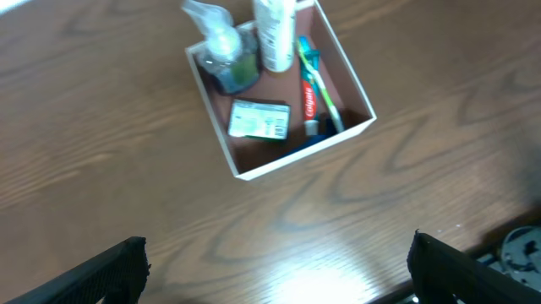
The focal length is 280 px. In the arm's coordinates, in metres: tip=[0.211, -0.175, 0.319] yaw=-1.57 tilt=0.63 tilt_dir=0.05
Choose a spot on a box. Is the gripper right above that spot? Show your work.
Box: pixel (254, 156)
Where the gripper would land: (279, 212)
Error right in the image ≈ -0.039 m
Error up in the image ≈ 0.086 m
Image right, in the arm's axes = (cos(yaw), sin(yaw)) = (cos(-1.57), sin(-1.57)) = (0.001, -1.000)
Image up, in the arm's axes = (-sin(yaw), cos(yaw)) = (1.000, 0.001)
Move = error right × image right + error up × image up = -0.039 × (0.001, -1.000) + 0.086 × (1.000, 0.001) = (0.086, 0.039) m
Target = tip + move = (0.211, -0.175) + (0.086, 0.039) = (0.297, -0.136) m
Distance to move = √(0.086² + 0.039²) = 0.094 m
Lined up (within 0.02 m)? 0.094 ≥ 0.02, so no
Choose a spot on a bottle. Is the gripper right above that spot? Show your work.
Bottle: pixel (275, 12)
Where the gripper would land: (279, 212)
Error right in the image ≈ -0.004 m
Error up in the image ≈ 0.214 m
Image right, in the arm's axes = (cos(yaw), sin(yaw)) = (cos(-1.57), sin(-1.57)) = (0.001, -1.000)
Image up, in the arm's axes = (-sin(yaw), cos(yaw)) = (1.000, 0.001)
Move = error right × image right + error up × image up = -0.004 × (0.001, -1.000) + 0.214 × (1.000, 0.001) = (0.214, 0.004) m
Target = tip + move = (0.211, -0.175) + (0.214, 0.004) = (0.425, -0.171) m
Distance to move = √(0.214² + 0.004²) = 0.214 m
Lined up (within 0.02 m)? 0.214 ≥ 0.02, so no
